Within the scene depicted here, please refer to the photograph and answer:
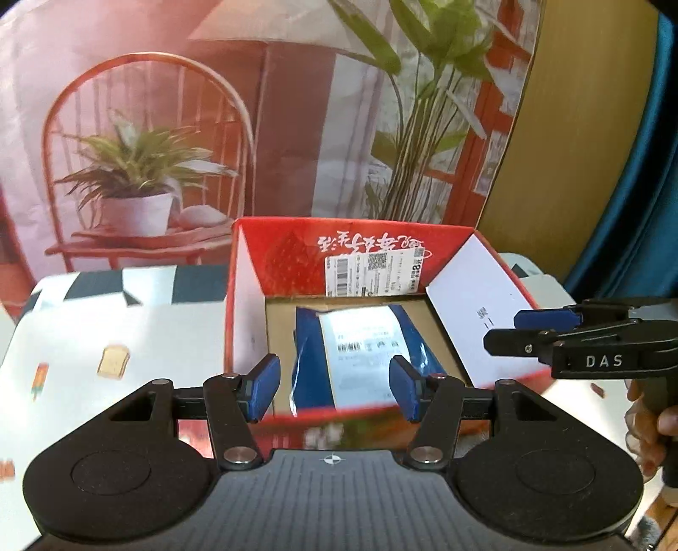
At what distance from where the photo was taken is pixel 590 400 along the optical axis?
1.074ft

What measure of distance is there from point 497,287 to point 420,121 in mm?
318

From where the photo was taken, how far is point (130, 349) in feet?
1.00

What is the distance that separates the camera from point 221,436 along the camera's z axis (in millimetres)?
64

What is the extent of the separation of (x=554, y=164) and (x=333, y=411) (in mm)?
645

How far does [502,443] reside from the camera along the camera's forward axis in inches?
2.24

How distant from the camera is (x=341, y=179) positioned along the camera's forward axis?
20.81 inches

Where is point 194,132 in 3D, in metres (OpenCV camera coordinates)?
(-0.210, -0.226, 0.409)

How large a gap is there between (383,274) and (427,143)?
280mm

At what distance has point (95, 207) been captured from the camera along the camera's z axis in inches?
16.92

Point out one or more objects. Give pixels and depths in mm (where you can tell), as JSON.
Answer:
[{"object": "backdrop", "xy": [170, 127], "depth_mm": 391}, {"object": "white label", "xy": [365, 352]}, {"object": "blue curtain", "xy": [648, 191]}, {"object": "yellow wall", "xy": [572, 148], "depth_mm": 463}, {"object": "white table cover", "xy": [127, 331], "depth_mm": 323}, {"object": "open red cardboard box", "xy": [280, 254], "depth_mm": 343}]

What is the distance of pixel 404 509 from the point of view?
4.3 cm

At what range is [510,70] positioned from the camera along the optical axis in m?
0.41

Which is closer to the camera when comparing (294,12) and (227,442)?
(227,442)

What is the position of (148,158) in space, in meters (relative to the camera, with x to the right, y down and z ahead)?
(-0.292, -0.195, 0.411)

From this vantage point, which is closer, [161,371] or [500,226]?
[161,371]

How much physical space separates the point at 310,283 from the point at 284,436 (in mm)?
219
